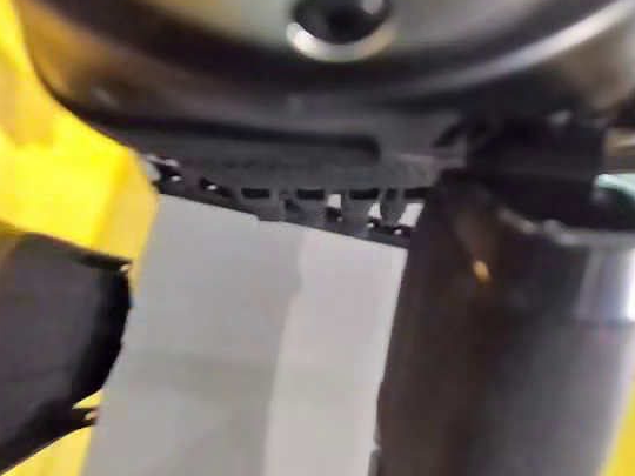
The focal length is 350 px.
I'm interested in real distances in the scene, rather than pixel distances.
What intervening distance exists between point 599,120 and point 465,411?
0.044 meters

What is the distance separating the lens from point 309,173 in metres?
0.066

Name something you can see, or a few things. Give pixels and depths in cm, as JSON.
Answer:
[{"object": "housing", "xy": [24, 356], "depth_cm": 19.8}]

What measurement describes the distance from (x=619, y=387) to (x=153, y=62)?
2.74 inches

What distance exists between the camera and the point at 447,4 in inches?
1.60

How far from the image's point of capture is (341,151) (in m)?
0.055

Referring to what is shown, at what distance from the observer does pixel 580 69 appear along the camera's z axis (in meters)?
0.043

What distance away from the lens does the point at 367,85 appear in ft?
0.149

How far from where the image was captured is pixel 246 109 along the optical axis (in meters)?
0.049

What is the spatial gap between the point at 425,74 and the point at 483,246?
0.073ft

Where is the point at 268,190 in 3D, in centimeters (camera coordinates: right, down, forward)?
(-1.2, -1.2, 9.1)

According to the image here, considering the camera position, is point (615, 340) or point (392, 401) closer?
point (615, 340)

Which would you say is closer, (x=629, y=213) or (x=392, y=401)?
(x=629, y=213)

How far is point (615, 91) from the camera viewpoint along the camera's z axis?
0.149 ft

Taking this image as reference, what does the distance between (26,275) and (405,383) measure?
21.8cm

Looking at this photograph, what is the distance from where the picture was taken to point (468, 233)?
4.7 cm

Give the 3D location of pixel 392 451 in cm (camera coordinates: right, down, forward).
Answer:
(1.4, 4.1, 6.4)
